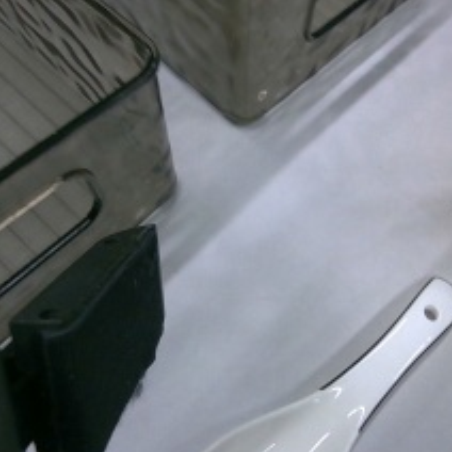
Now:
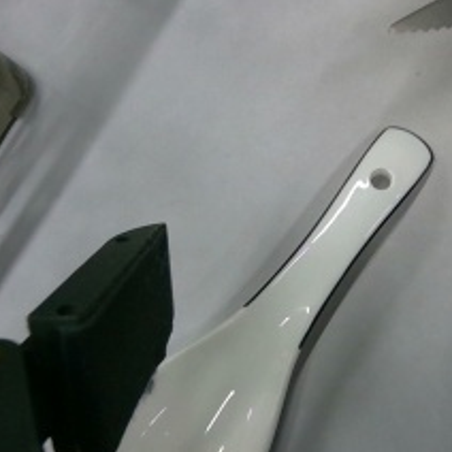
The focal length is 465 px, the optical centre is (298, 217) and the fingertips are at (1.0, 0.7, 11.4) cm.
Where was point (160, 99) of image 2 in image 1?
[270, 218]
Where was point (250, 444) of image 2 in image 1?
out of view
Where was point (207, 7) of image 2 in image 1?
[316, 163]
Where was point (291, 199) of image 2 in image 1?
[356, 314]
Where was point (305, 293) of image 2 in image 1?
[368, 390]
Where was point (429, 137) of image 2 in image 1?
out of view
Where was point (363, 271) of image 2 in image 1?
[408, 382]
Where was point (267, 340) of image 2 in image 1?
[336, 423]
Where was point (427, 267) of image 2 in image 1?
out of view
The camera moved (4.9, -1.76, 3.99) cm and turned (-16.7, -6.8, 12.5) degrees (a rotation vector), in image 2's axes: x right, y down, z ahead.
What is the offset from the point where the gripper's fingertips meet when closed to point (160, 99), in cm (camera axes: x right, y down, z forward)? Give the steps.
Match in image 1: (270, 218)
Lens distortion: small
With the camera's turn undone = (270, 218) rotated by (16.7, 6.8, -12.5) degrees = (311, 80)
Shift in x = 311 - 160 = 151 px
Pixels from centre = 311 - 298 = 13 px
Depth = (focal length * move right - pixels from centre * move ahead) / shift = (465 * 4.9 - 13 * 3.99) / 151 = (2278.5 - 51.87) / 151 = 2226.63 / 151 = 14.7 cm
Right of the camera = (x - centre x) * depth / focal length = (160 - 298) * 14.7 / 465 = -4.4 cm
Down from the camera = (y - centre y) * depth / focal length = (99 - 217) * 14.7 / 465 = -3.7 cm
From the fingertips = (right, down, depth) - fingertips = (-4.4, -3.7, 14.7) - (1.0, 0.7, 11.4) = (-5.4, -4.4, 3.3) cm
Between the fingers? no
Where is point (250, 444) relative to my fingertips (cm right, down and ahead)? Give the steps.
Match in image 1: out of view, so can't triangulate
Estimated depth: about 12.2 cm
Right of the camera = (x - centre x) * depth / focal length = (250 - 298) * 12.2 / 465 = -1.3 cm
Down from the camera = (y - centre y) * depth / focal length = (444 - 217) * 12.2 / 465 = 6.0 cm
From the fingertips = (right, down, depth) - fingertips = (-1.3, 6.0, 12.2) - (1.0, 0.7, 11.4) = (-2.3, 5.3, 0.8) cm
Between the fingers? no
